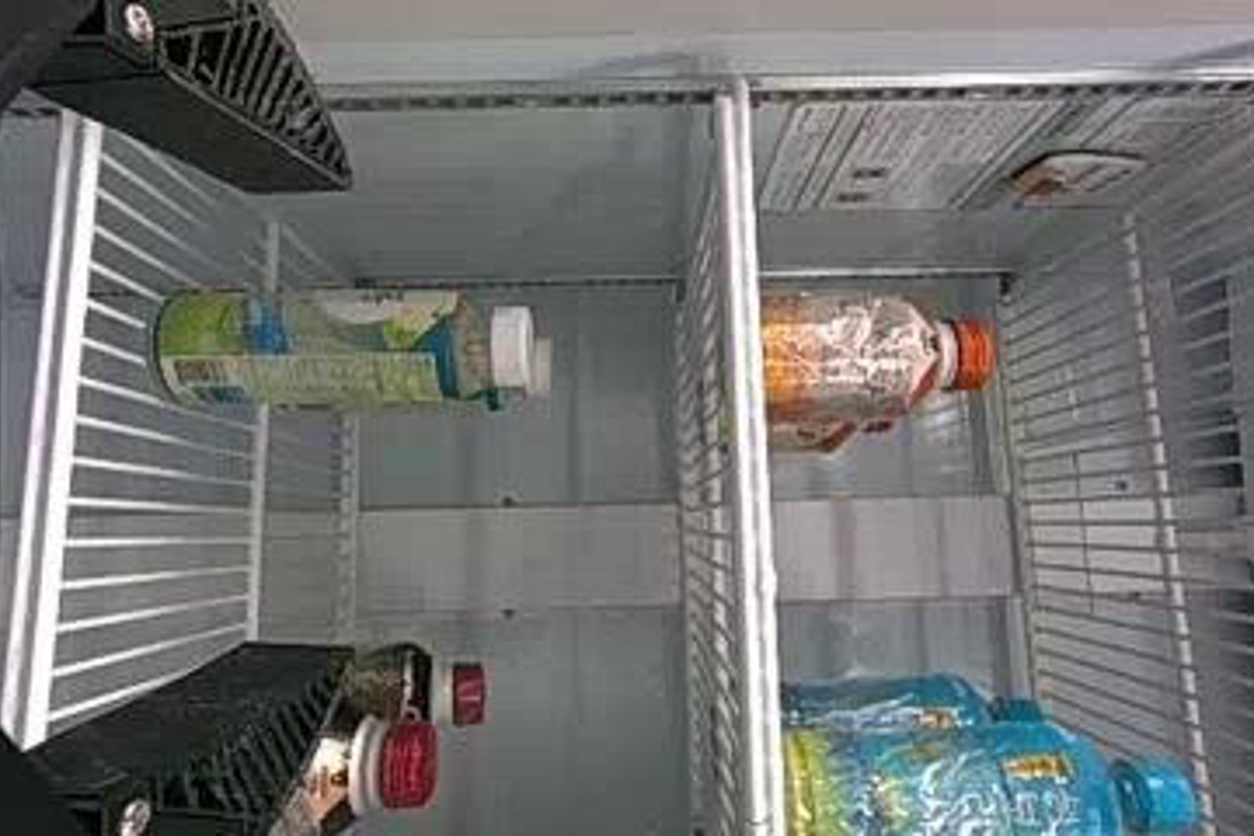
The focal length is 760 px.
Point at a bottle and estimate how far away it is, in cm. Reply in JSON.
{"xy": [339, 350], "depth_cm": 35.5}
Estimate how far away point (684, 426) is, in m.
0.638
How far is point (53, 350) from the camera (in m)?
0.302
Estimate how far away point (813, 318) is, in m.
0.367
